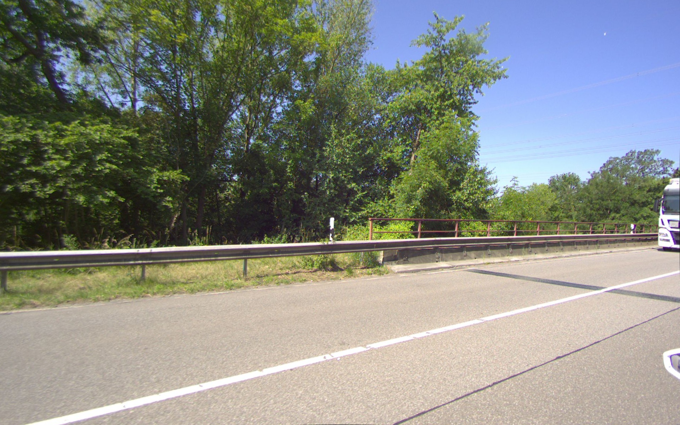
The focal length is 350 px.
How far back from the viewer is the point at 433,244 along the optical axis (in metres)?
11.0

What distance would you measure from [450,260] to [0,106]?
48.2 feet

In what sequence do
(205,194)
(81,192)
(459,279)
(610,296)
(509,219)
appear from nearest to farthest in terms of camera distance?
(610,296) → (459,279) → (81,192) → (509,219) → (205,194)

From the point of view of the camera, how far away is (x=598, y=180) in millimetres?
50951

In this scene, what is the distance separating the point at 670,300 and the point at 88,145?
45.1 feet

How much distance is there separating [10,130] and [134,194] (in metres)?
4.19

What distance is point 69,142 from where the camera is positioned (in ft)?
29.1

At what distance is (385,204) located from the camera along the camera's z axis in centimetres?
1813

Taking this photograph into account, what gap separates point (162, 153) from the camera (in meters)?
14.2

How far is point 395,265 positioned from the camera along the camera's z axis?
31.6ft

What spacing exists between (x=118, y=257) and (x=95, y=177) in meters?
4.57

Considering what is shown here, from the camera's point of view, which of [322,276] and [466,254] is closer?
[322,276]

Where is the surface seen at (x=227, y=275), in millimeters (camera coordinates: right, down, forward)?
(-2531, 1277, 7687)

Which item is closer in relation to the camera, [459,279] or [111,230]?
[459,279]

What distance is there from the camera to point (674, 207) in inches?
753

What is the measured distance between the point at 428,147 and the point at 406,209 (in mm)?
4335

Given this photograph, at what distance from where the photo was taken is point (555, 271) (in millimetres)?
9567

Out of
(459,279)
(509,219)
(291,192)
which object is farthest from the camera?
(291,192)

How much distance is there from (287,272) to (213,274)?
1650 millimetres

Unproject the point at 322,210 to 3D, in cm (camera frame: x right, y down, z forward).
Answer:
(-103, -25, 1781)

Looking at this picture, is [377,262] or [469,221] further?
[469,221]

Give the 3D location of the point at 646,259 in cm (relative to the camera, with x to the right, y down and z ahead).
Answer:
(1133, 157, 1299)

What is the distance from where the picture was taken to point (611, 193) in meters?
51.3
